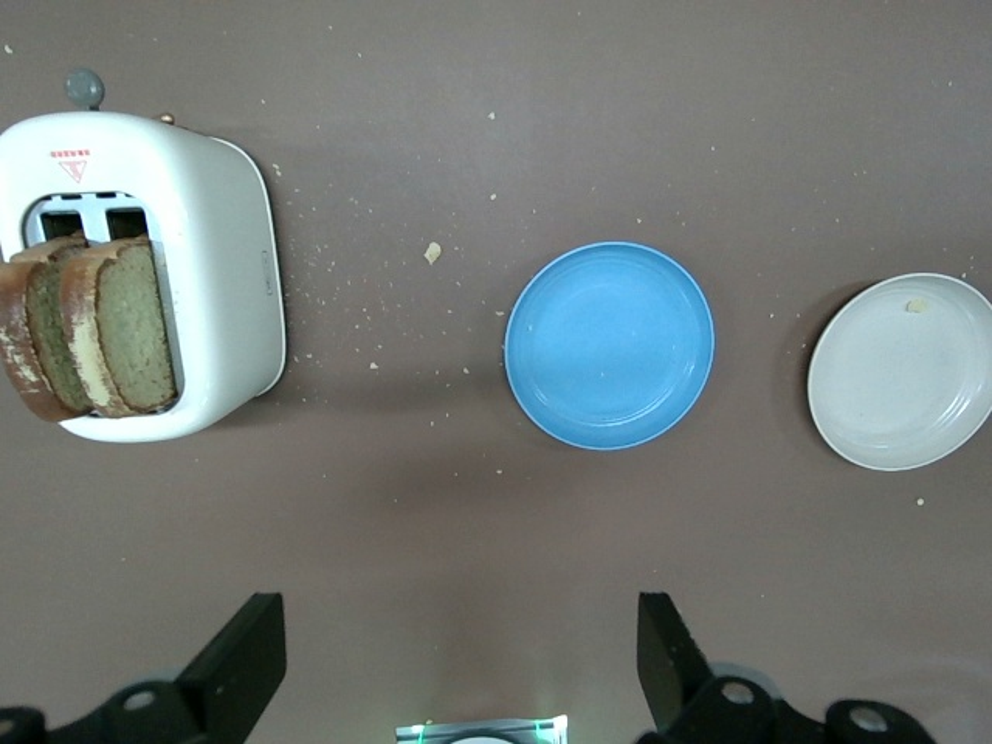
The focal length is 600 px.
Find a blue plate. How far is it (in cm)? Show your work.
Location: (611, 341)
Endpoints: (506, 345), (713, 345)
Apparent size = 713 − 506 = 207 px
True size ≈ 19.9 cm
Depth = focal length × true size / apparent size = 600 × 19.9 / 207 = 57.7 cm
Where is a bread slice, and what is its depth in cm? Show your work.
Location: (112, 303)
Endpoints: (100, 246), (131, 414)
Apparent size = √((131 − 100)² + (414 − 246)²) = 171 px
True size ≈ 10.3 cm
Depth = focal length × true size / apparent size = 600 × 10.3 / 171 = 36.1 cm
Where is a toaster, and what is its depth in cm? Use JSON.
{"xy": [104, 174], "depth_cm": 38.3}
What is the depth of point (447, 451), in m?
0.606
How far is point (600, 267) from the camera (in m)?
0.564
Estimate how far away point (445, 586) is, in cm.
64.0
